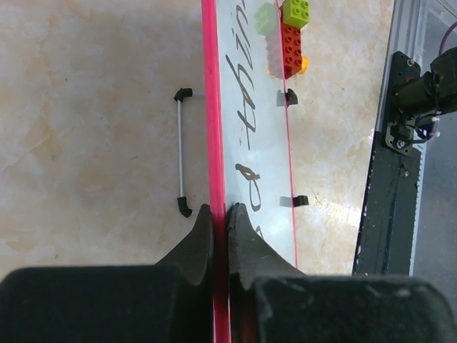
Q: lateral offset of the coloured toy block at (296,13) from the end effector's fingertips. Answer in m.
right: 0.099
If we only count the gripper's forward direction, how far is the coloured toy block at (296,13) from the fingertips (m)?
0.364
